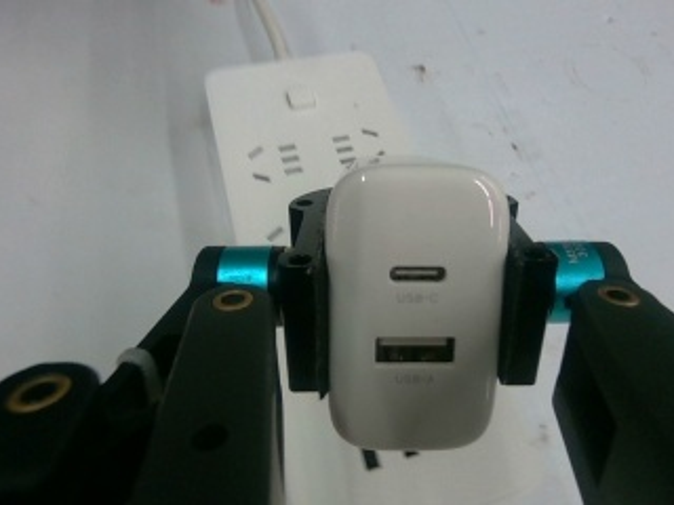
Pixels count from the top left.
Let me know whether the white USB charger exceeds 0.02 meters in width. (Y/N) Y
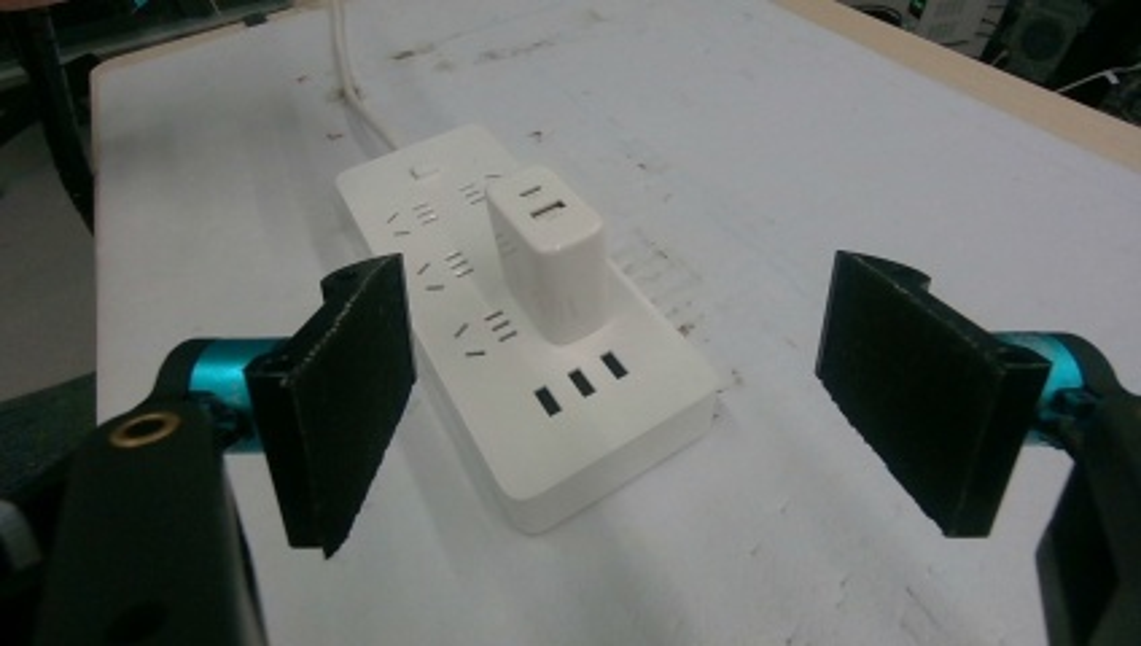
Let me know whether the strip exceeds 0.05 meters in width. (Y/N) Y
